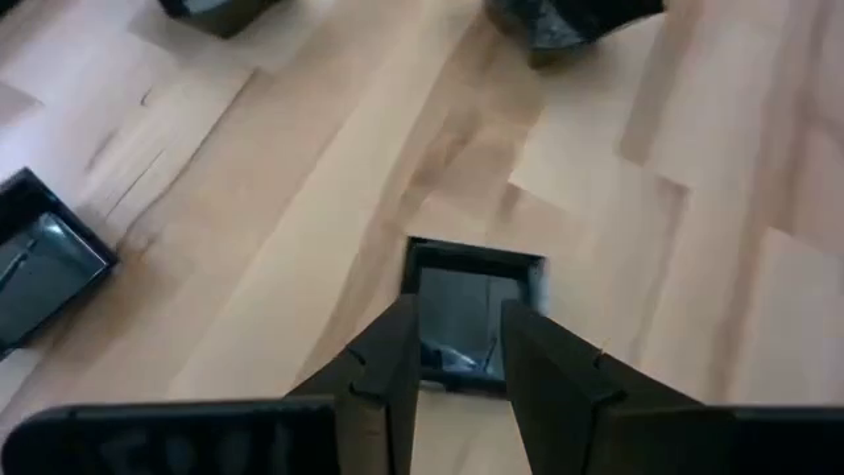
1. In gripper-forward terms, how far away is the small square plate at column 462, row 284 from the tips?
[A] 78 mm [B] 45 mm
A
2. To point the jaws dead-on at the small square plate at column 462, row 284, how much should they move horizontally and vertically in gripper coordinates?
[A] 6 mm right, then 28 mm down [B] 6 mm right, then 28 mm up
A
